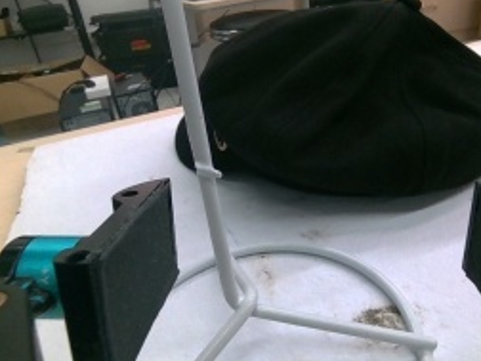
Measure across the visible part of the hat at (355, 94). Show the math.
Actual span ~ 12.3 cm
Opposite edges: (341, 7), (373, 193)
Apparent span = sqrt((373 - 341)**2 + (193 - 7)**2) = 189 px
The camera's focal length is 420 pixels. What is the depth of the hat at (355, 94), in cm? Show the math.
Depth = focal length * actual span / apparent span = 420 * 12.3 / 189 = 27.3 cm
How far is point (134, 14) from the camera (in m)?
2.613
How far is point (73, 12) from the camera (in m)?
2.646
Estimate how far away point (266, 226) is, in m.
0.263
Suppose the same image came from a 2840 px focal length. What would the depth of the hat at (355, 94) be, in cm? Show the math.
Depth = focal length * actual span / apparent span = 2840 * 12.3 / 189 = 184.8 cm
